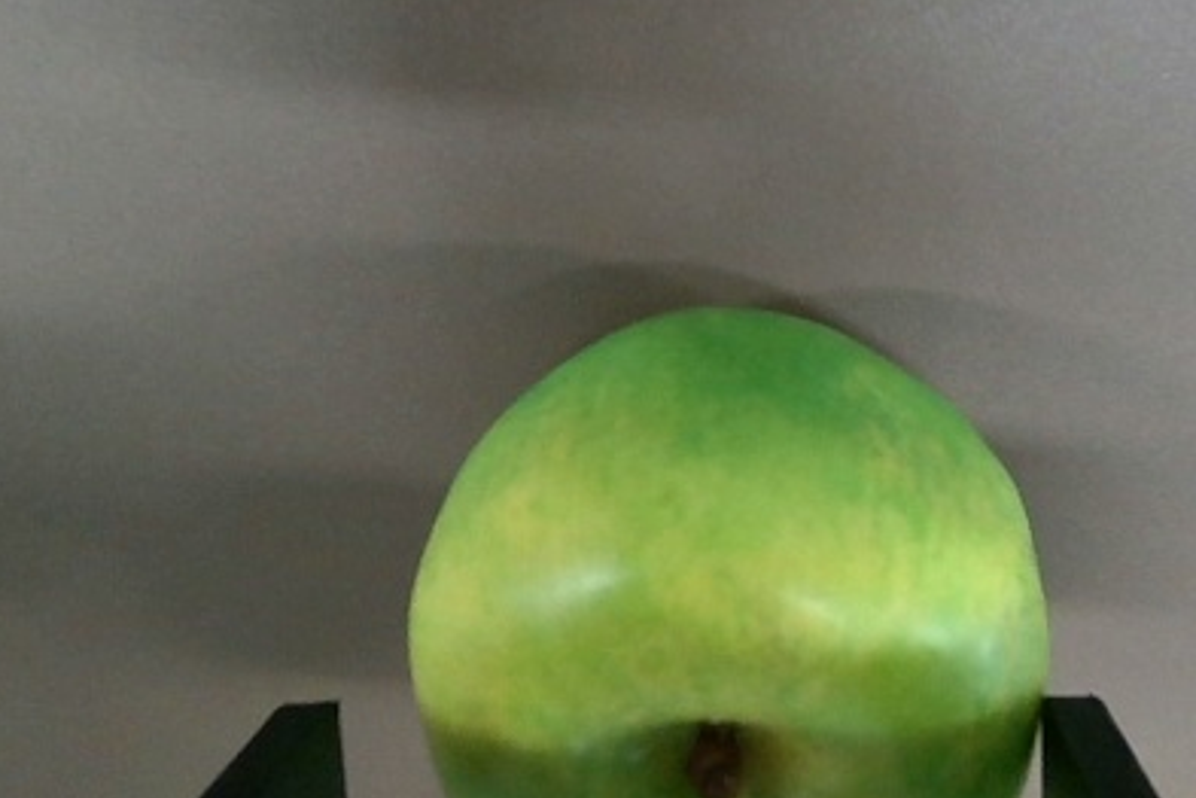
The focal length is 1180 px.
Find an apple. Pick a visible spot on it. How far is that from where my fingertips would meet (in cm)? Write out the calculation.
Where the fingertips would meet: pixel (690, 720), depth ≈ 16.4 cm
Apple: pixel (731, 650), depth ≈ 12.6 cm
Ahead = object depth - fingertip depth = 12.6 - 16.4 = -3.8 cm
Right of the fingertips ≈ 0.7 cm
Down from the fingertips ≈ -2.1 cm
Total distance = √(ahead² + right² + down²) = √((-3.8)² + 0.7² + (-2.1)²) = 4.4 cm
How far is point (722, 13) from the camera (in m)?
0.167
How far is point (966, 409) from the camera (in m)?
0.188
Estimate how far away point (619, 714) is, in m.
0.129
